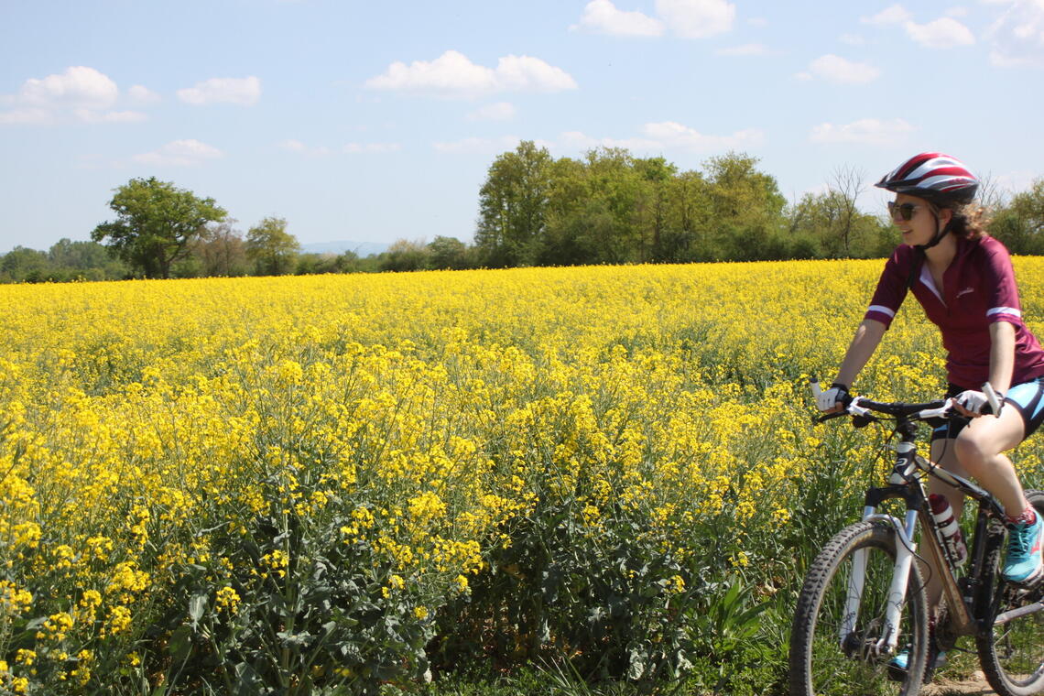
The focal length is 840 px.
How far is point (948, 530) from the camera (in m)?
3.256
